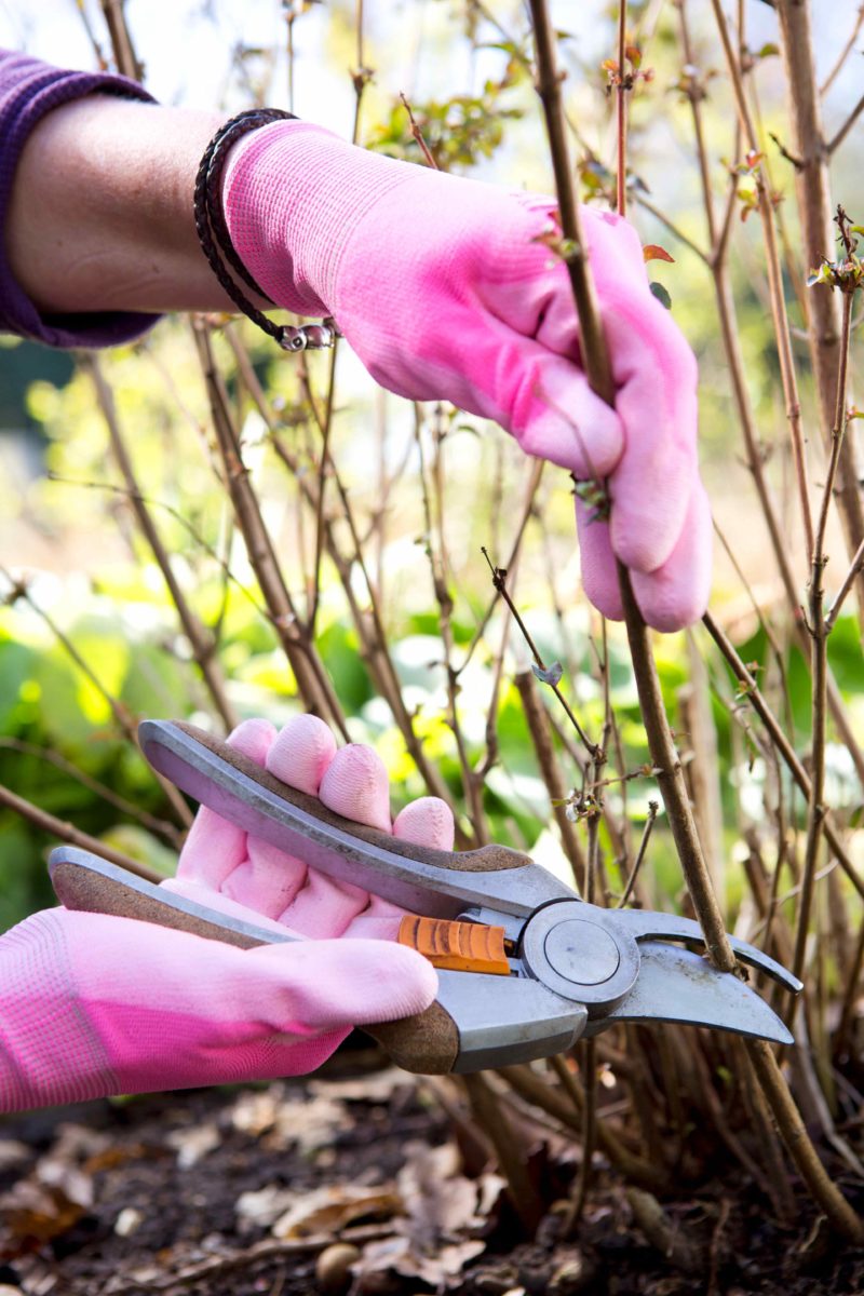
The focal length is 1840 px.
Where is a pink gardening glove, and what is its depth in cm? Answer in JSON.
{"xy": [491, 332], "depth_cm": 46.2}
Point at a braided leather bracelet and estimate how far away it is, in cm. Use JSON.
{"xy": [223, 242], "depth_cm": 55.6}
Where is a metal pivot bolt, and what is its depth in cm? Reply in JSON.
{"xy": [580, 955], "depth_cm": 50.6}
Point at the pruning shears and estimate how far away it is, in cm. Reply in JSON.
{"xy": [454, 922], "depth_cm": 51.6}
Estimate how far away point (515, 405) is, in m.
0.453
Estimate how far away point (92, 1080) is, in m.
0.480
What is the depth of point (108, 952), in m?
0.482
